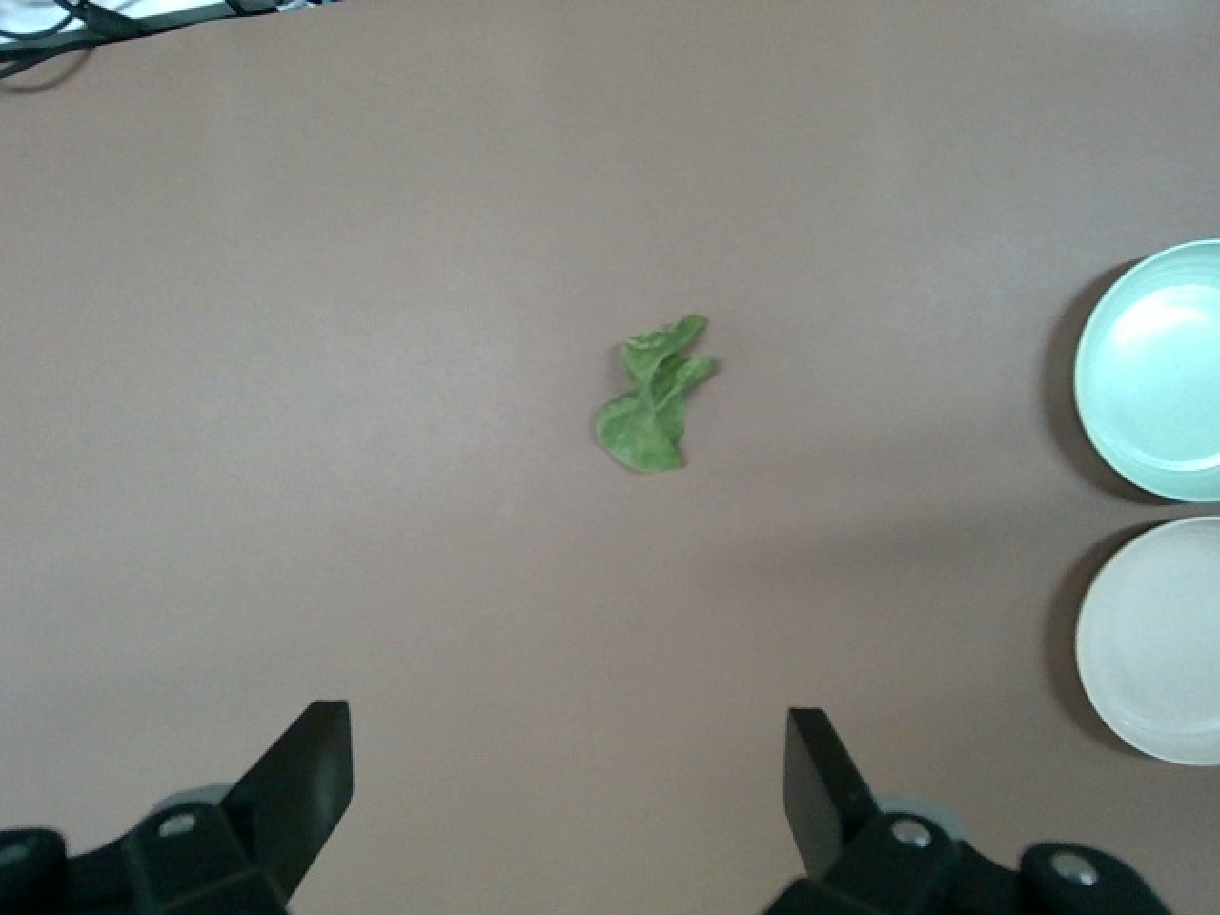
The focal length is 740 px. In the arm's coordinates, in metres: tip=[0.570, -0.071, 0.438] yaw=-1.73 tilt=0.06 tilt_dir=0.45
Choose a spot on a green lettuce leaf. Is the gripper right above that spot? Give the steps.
Green lettuce leaf: at (641, 424)
Where the gripper would land: (624, 520)
Error right in the picture ≈ 0.017 m
Error up in the picture ≈ 0.079 m
Picture right, in the arm's axes = (cos(yaw), sin(yaw)) = (cos(-1.73), sin(-1.73)) = (-0.159, -0.987)
Picture up, in the arm's axes = (-sin(yaw), cos(yaw)) = (0.987, -0.159)
Move = error right · picture right + error up · picture up = 0.017 · (-0.159, -0.987) + 0.079 · (0.987, -0.159) = (0.075, -0.029) m
Target = tip + move = (0.570, -0.071) + (0.075, -0.029) = (0.645, -0.100) m
Length of the move = √(0.075² + (-0.029)²) = 0.080 m
Lined up (within 0.02 m)? 0.080 ≥ 0.02, so no
